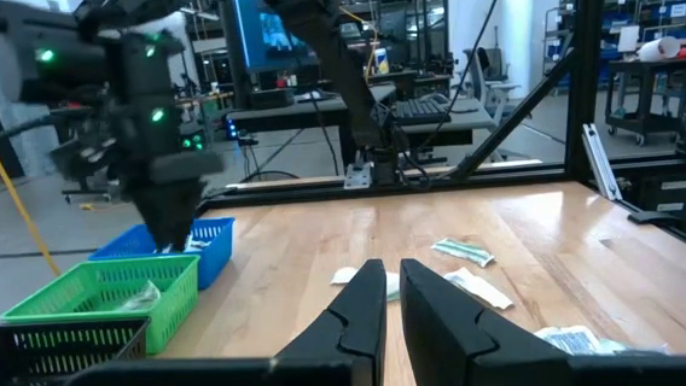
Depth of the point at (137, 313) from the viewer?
Around 33.9 centimetres.

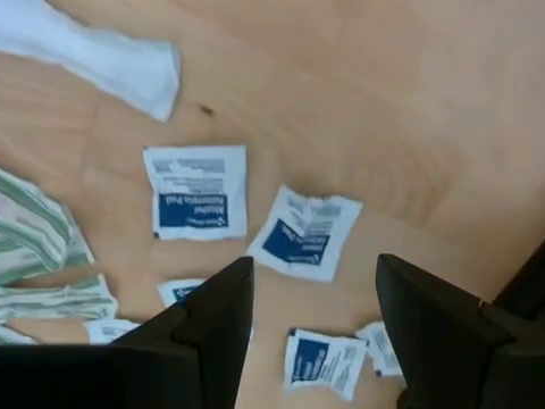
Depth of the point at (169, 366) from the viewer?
Around 4.7 centimetres.

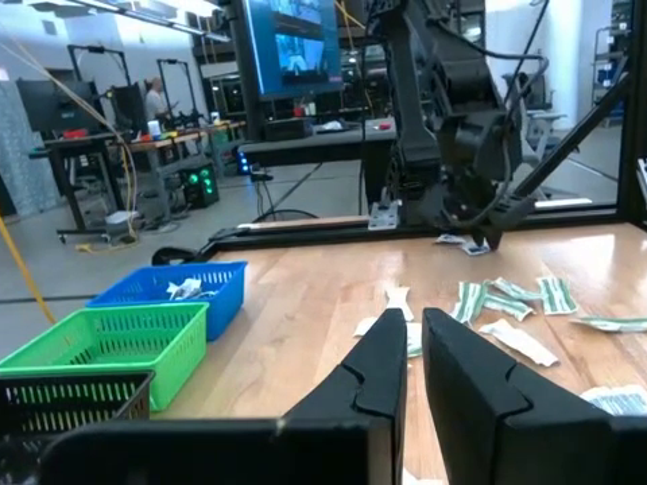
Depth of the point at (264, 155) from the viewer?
Around 124.2 centimetres.

